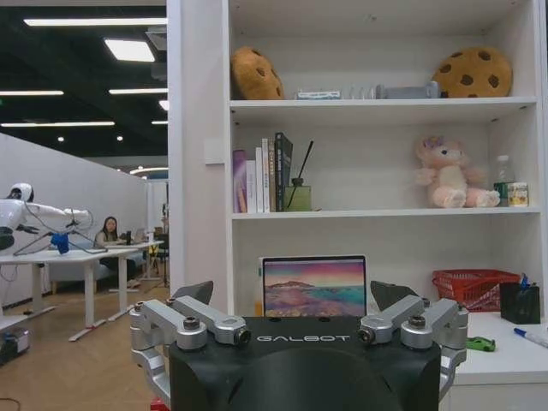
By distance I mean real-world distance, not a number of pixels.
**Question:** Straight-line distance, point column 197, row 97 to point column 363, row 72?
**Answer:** My estimate is 0.64m.

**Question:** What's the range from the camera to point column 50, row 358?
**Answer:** Estimated at 2.65m.

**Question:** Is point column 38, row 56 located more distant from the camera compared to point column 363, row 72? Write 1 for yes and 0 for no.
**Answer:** 1

